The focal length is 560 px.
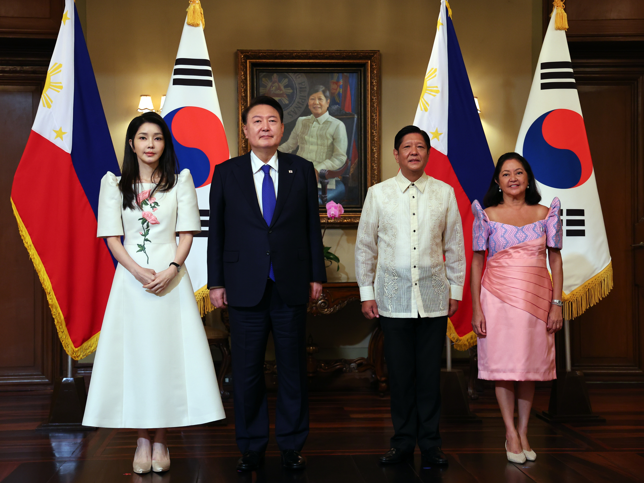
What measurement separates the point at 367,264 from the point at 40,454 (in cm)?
187

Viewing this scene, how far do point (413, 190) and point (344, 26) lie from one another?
8.12 ft

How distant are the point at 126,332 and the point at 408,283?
4.05 feet

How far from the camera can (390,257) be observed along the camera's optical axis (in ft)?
8.32

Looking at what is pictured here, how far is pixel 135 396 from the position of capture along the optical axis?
234 centimetres

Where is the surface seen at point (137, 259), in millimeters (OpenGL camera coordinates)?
(-786, -78, -2376)

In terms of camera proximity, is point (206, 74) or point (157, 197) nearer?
point (157, 197)

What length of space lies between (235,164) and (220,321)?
2267 mm

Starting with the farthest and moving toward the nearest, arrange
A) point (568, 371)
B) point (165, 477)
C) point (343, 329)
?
point (343, 329) → point (568, 371) → point (165, 477)

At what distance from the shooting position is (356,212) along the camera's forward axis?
4.48 metres

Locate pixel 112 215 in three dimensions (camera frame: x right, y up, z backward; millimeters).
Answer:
(-893, 111, -2376)

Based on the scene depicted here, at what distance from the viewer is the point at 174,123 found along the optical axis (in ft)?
11.5

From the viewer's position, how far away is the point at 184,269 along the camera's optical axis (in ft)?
8.15

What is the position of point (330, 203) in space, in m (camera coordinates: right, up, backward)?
(0.06, 0.27, -4.09)

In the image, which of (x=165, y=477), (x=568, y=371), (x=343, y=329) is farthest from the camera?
(x=343, y=329)

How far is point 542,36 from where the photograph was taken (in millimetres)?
4510

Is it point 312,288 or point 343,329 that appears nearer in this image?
point 312,288

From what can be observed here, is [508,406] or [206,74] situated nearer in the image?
[508,406]

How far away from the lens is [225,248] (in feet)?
7.97

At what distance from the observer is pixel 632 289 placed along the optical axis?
15.3ft

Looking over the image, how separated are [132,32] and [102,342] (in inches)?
117

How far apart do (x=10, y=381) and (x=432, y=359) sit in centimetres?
354

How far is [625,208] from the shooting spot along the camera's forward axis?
466 centimetres
